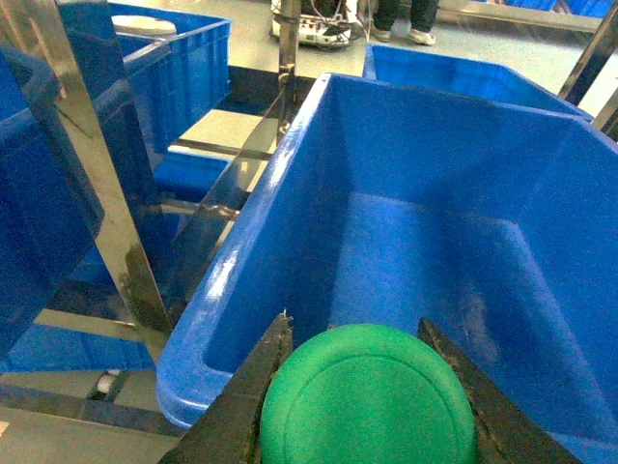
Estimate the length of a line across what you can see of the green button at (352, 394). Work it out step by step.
Actual size ~ 3.6 cm
Endpoints: (266, 394), (464, 394)
Size in pixels = 464 - 266 = 198 px
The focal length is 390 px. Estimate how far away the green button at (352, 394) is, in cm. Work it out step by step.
Distance = focal length * actual size / size in pixels = 390 * 3.6 / 198 = 7.1 cm
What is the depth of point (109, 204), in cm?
24.9
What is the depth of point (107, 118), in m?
0.214
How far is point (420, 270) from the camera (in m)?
0.491
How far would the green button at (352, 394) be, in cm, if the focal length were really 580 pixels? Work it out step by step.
Distance = focal length * actual size / size in pixels = 580 * 3.6 / 198 = 10.5 cm
